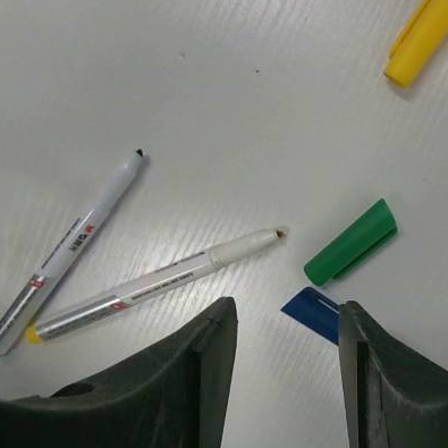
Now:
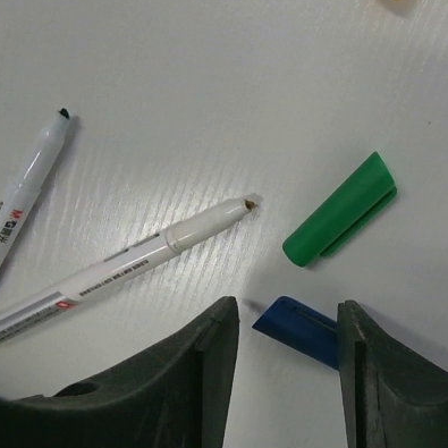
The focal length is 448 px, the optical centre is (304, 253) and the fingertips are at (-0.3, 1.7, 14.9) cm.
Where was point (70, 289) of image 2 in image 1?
[124, 293]
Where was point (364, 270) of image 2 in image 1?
[368, 292]
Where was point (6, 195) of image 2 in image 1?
[82, 213]
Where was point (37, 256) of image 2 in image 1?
[98, 265]
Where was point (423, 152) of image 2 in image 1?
[419, 201]
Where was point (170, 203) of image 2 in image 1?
[214, 229]
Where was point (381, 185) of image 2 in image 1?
[385, 224]
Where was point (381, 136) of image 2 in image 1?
[386, 188]
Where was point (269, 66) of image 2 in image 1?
[303, 129]
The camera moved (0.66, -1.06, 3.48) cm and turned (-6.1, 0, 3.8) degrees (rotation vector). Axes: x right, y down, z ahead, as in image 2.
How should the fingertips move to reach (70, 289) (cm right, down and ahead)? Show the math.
Same point in image 1: (124, 293)
Lens distortion: small
Without the rotation = (124, 293) rotated by (6.1, 0, -3.8) degrees = (126, 257)
Disparity in x = 126 - 70 = 56 px
Pixels from centre = 126 - 304 = -178 px
Depth = (focal length * move right - pixels from centre * move ahead) / disparity = (448 * 0.66 - (-178) * 3.48) / 56 = (295.68 - (-619.44)) / 56 = 915.12 / 56 = 16.3 cm
Right of the camera = (x - centre x) * depth / focal length = (70 - 304) * 16.3 / 448 = -8.5 cm
Down from the camera = (y - centre y) * depth / focal length = (289 - 253) * 16.3 / 448 = 1.3 cm
Offset = (right, down, depth) - fingertips = (-8.5, 1.3, 16.3) - (-0.3, 1.7, 14.9) = (-8.2, -0.4, 1.4) cm
Would the fingertips close on that exact spot? no
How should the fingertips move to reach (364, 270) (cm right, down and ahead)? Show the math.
Same point in image 1: (368, 292)
Lens distortion: small
Without the rotation = (368, 292) rotated by (6.1, 0, -3.8) degrees = (369, 240)
Disparity in y = 240 - 270 = -30 px
Pixels from centre = 240 - 253 = -13 px
Depth = (focal length * move down - pixels from centre * move ahead) / disparity = (448 * (-1.06) - (-13) * 3.48) / (-30) = (-474.88 - (-45.24)) / (-30) = -429.64 / (-30) = 14.3 cm
Right of the camera = (x - centre x) * depth / focal length = (364 - 304) * 14.3 / 448 = 1.9 cm
Down from the camera = (y - centre y) * depth / focal length = (270 - 253) * 14.3 / 448 = 0.5 cm
Offset = (right, down, depth) - fingertips = (1.9, 0.5, 14.3) - (-0.3, 1.7, 14.9) = (2.2, -1.2, -0.6) cm
Would the fingertips close on that exact spot? maybe
